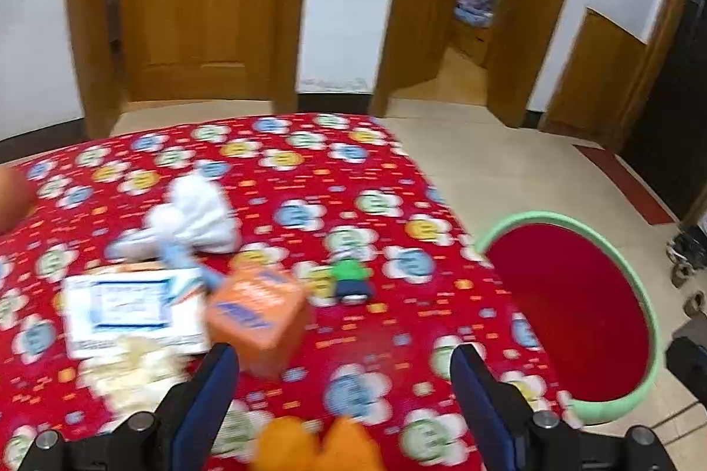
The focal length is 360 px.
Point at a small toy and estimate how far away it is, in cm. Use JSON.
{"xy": [351, 275], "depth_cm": 24.5}
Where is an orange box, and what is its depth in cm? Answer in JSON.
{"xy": [259, 311], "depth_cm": 17.9}
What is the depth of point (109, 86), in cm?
128.3
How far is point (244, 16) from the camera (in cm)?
129.6
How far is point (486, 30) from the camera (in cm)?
261.4
